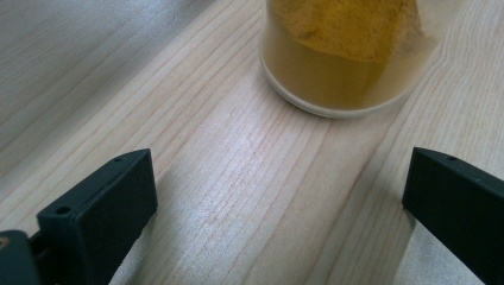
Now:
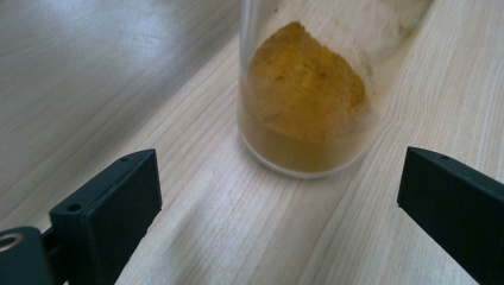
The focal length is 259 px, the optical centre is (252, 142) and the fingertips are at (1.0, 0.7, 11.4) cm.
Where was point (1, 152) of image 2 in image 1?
out of view
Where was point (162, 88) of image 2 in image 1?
[170, 22]
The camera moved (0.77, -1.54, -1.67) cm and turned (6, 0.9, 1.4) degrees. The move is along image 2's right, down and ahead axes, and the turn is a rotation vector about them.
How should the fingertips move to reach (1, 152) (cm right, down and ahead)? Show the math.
Same point in image 1: out of view, so can't triangulate
Estimated depth ~ 14.0 cm
Right of the camera = (x - centre x) * depth / focal length = (1 - 252) * 14.0 / 259 = -13.6 cm
Down from the camera = (y - centre y) * depth / focal length = (152 - 142) * 14.0 / 259 = 0.5 cm
From the fingertips = (right, down, depth) - fingertips = (-13.6, 0.5, 14.0) - (1.0, 0.7, 11.4) = (-14.6, -0.2, 2.6) cm
Between the fingers? no
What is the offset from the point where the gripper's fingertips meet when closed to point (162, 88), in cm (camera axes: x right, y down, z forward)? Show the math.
Same point in image 1: (170, 22)
Lens distortion: small
Without the rotation = (170, 22) rotated by (-6, -0.9, -1.4) degrees = (166, 55)
Disparity in y = 55 - 88 = -33 px
Pixels from centre = 55 - 142 = -87 px
Depth = (focal length * move down - pixels from centre * move ahead) / disparity = (259 * (-1.54) - (-87) * (-1.67)) / (-33) = (-398.86 - 145.29) / (-33) = -544.15 / (-33) = 16.5 cm
Right of the camera = (x - centre x) * depth / focal length = (162 - 252) * 16.5 / 259 = -5.7 cm
Down from the camera = (y - centre y) * depth / focal length = (88 - 142) * 16.5 / 259 = -3.4 cm
From the fingertips = (right, down, depth) - fingertips = (-5.7, -3.4, 16.5) - (1.0, 0.7, 11.4) = (-6.7, -4.1, 5.1) cm
Between the fingers? no
